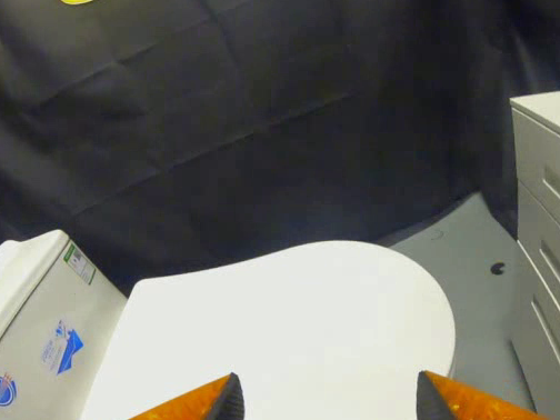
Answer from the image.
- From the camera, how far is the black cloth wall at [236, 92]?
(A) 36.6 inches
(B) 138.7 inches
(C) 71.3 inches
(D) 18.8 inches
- (A)
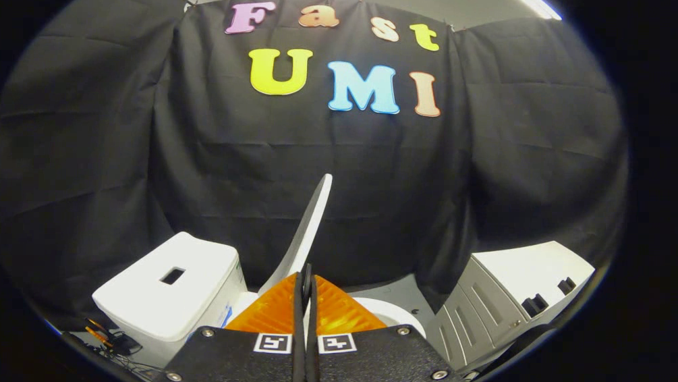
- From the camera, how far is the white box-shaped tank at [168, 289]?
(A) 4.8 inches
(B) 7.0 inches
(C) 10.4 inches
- (C)
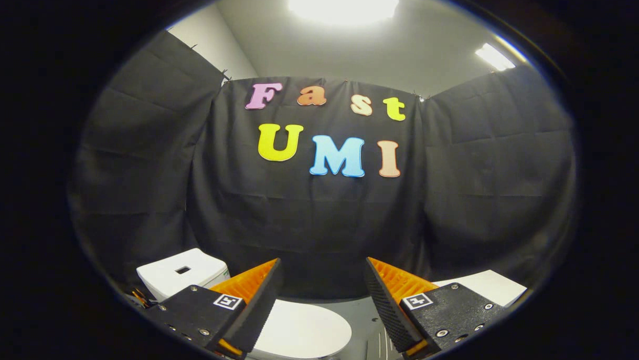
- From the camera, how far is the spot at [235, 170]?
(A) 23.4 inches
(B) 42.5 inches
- (B)
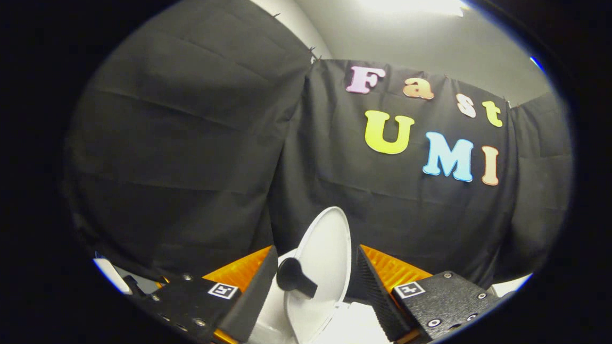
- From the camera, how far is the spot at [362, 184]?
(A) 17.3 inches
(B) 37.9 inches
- (B)
